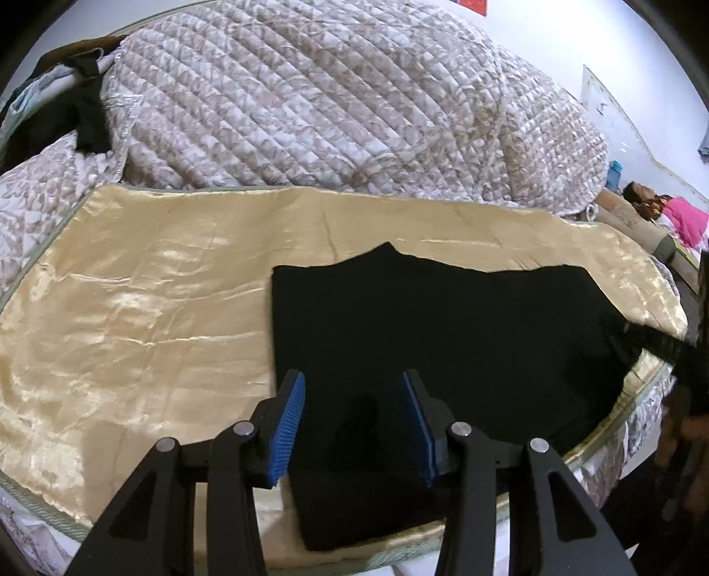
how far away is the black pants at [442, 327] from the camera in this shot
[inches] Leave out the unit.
7.7

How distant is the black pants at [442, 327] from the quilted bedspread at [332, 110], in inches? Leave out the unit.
17.0

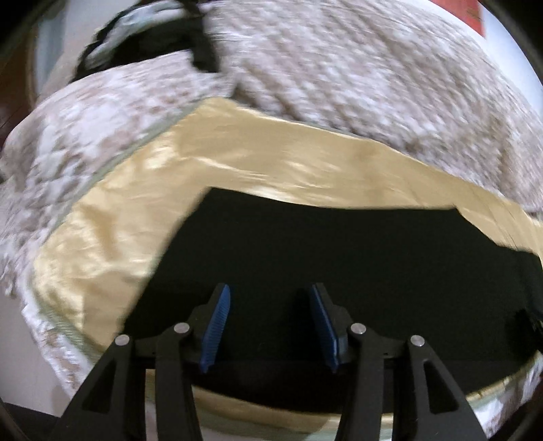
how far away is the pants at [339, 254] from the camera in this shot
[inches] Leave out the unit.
5.9

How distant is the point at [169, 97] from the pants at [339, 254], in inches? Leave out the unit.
13.3

